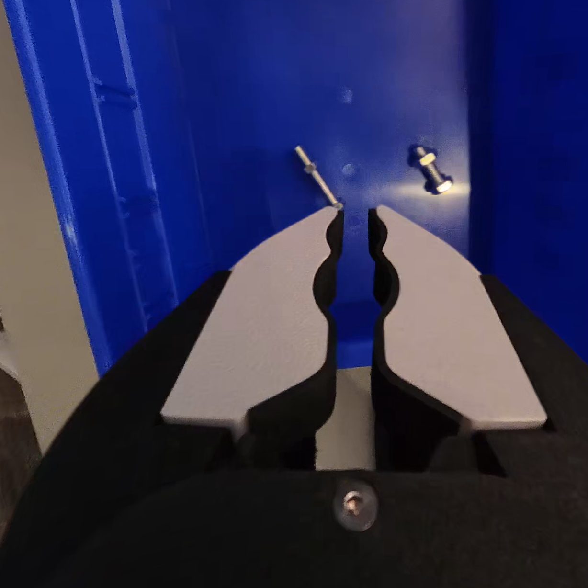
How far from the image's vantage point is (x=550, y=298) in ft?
0.601

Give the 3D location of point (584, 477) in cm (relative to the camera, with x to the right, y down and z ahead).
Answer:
(4.3, 2.7, 5.5)

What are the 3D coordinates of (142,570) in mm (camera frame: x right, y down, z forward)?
(-16, 30, 52)

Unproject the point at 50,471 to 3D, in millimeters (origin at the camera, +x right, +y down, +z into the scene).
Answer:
(-34, 24, 67)

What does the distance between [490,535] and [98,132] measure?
175mm

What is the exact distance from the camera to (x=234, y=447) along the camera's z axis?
0.068 meters

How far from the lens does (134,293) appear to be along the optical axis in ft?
0.598

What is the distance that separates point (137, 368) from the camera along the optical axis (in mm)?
80

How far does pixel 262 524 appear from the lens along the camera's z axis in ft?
0.176

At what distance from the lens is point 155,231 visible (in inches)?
7.70

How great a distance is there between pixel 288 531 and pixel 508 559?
0.086 ft

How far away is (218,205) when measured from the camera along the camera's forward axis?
0.243 meters

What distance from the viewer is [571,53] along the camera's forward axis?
13.4 centimetres

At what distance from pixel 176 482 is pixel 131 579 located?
1.2 cm

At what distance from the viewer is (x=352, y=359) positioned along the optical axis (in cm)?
21.9
